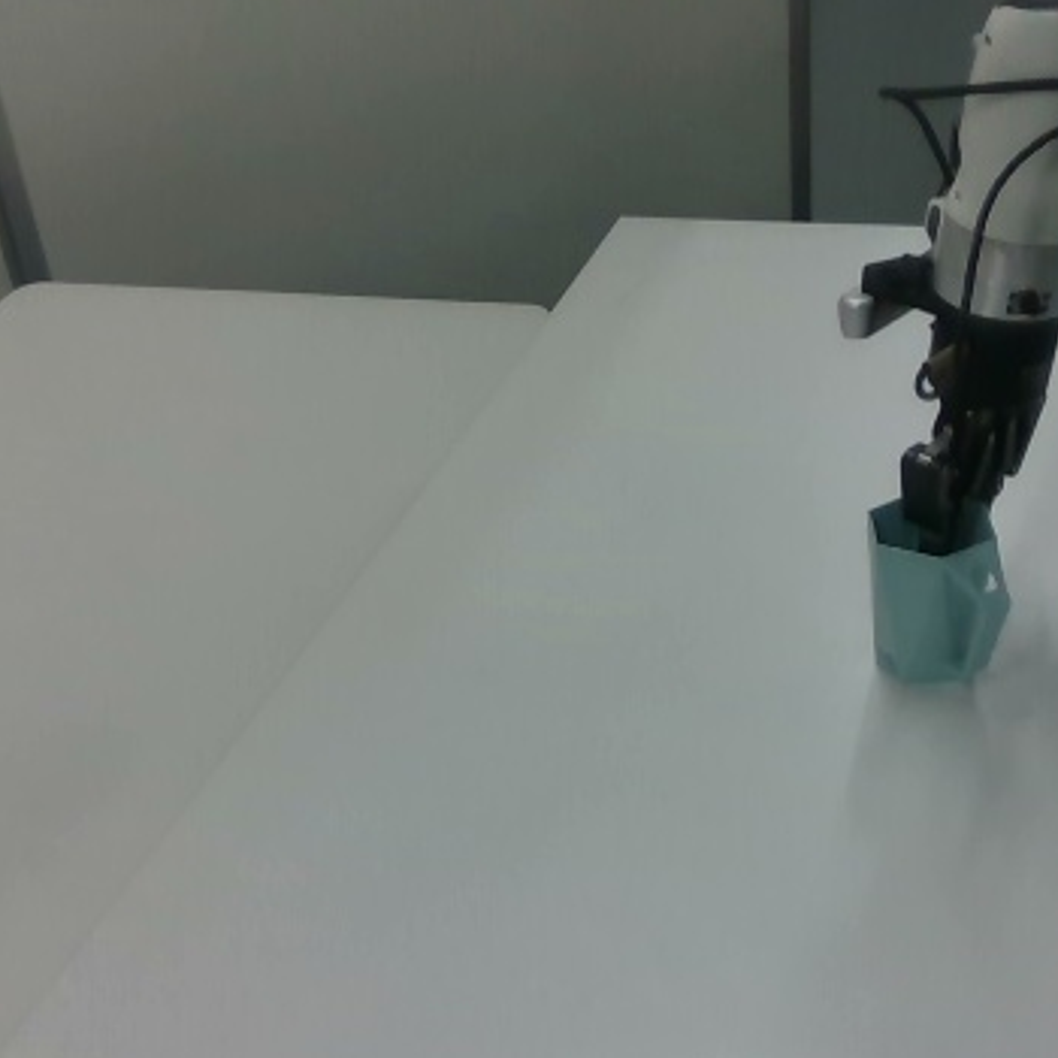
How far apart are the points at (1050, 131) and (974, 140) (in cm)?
4.4
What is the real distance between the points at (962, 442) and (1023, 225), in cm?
14.6
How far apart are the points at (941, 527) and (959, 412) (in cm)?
8.6
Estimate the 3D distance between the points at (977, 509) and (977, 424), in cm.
9.3
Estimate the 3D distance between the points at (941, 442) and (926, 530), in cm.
8.1
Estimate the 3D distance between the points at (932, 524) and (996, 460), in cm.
5.7
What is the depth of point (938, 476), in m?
1.124
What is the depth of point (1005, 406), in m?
1.156
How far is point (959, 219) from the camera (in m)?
1.060
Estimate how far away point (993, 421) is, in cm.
113.9
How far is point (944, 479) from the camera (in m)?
1.132
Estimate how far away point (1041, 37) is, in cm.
98.1
